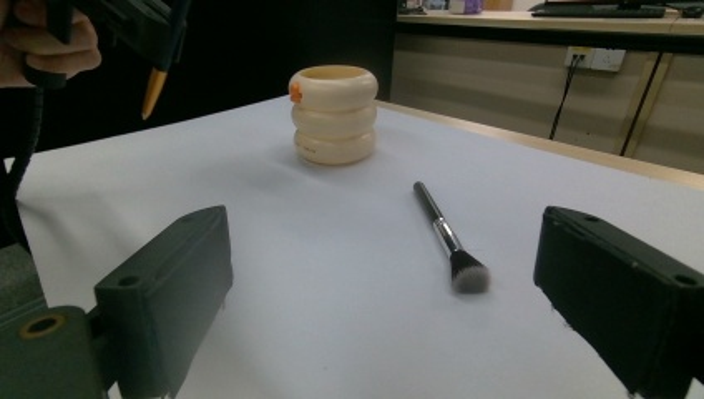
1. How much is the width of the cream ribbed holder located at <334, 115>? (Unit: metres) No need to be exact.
0.10 metres
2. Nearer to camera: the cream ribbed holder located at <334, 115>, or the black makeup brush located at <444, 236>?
the black makeup brush
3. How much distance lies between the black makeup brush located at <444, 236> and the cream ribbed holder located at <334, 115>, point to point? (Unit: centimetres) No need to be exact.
19 centimetres
